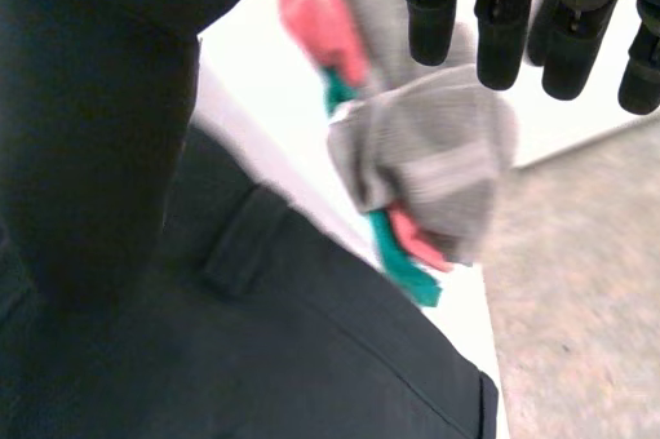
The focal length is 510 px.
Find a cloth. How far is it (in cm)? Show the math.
Location: (317, 20)
Endpoints: (293, 35), (350, 17)
Size in pixels = sqrt((350 - 293)^2 + (35 - 17)^2) = 60 px
Actual size: about 5.2 cm
Distance from the camera = focal length * actual size / size in pixels = 510 * 5.2 / 60 = 44.2 cm
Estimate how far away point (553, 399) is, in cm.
66.7
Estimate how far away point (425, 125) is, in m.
0.435
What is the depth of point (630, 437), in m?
0.598
